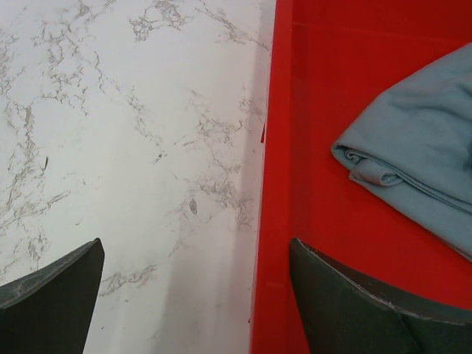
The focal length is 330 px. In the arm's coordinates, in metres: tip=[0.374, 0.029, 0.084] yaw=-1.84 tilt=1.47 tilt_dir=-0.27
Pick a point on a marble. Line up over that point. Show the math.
Marble: pixel (87, 119)
Going straight down, the gripper lands at: (191, 304)
Offset right in the picture: about -0.093 m
Offset up in the picture: about 0.164 m
Picture right, in the arm's axes = (cos(yaw), sin(yaw)) = (cos(-1.84), sin(-1.84)) = (-0.266, -0.964)
Picture up, in the arm's axes = (-sin(yaw), cos(yaw)) = (0.964, -0.266)
Move = offset right * picture right + offset up * picture up = -0.093 * (-0.266, -0.964) + 0.164 * (0.964, -0.266) = (0.183, 0.046) m
Target = tip + move = (0.374, 0.029) + (0.183, 0.046) = (0.557, 0.075) m
Length of the move = sqrt(0.183^2 + 0.046^2) = 0.189 m
Lined up to begin with (within 0.02 m)? 0.189 >= 0.02, so no
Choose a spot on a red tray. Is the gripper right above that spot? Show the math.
Red tray: pixel (340, 51)
Going straight down, the gripper lands at: (191, 304)
Offset right in the picture: about 0.159 m
Offset up in the picture: about 0.268 m
Picture right, in the arm's axes = (cos(yaw), sin(yaw)) = (cos(-1.84), sin(-1.84)) = (-0.266, -0.964)
Picture up, in the arm's axes = (-sin(yaw), cos(yaw)) = (0.964, -0.266)
Move = offset right * picture right + offset up * picture up = 0.159 * (-0.266, -0.964) + 0.268 * (0.964, -0.266) = (0.216, -0.225) m
Target = tip + move = (0.374, 0.029) + (0.216, -0.225) = (0.590, -0.196) m
Length of the move = sqrt(0.216^2 + (-0.225)^2) = 0.312 m
Lined up (within 0.02 m)? 0.312 >= 0.02, so no
